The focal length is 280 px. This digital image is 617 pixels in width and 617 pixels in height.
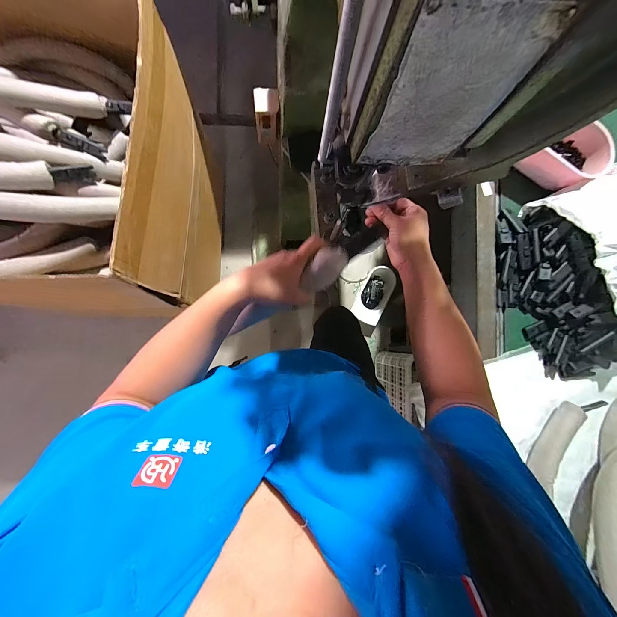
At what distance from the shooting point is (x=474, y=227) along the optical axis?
2.187 ft

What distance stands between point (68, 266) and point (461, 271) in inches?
36.19

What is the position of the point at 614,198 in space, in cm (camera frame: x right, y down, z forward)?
(67.1, -24.1, 60.9)

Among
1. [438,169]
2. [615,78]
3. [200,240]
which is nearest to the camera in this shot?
[615,78]

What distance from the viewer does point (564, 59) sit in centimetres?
14.7

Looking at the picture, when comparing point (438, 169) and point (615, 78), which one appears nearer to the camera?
point (615, 78)

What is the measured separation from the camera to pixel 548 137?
0.217 metres

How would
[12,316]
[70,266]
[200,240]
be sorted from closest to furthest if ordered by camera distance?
[70,266] < [200,240] < [12,316]

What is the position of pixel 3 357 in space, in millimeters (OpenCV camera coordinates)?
(-1336, 213, 1216)

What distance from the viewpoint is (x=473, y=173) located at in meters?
0.261

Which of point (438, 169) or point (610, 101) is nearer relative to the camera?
point (610, 101)

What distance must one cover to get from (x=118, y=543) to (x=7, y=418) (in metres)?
1.652

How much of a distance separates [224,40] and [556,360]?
165.9 cm

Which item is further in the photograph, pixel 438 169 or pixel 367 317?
pixel 367 317

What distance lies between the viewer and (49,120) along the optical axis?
0.553 meters

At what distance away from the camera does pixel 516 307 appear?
2.152 ft

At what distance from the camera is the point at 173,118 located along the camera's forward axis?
72.4 cm

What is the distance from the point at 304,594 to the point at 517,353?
0.692 m

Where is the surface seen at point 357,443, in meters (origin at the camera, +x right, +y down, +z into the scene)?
(0.040, 0.110, 0.226)

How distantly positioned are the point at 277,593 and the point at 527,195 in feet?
2.965

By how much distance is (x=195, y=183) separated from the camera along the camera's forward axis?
88.5 cm

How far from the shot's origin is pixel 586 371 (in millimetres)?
664

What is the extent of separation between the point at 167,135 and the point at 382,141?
2.320ft
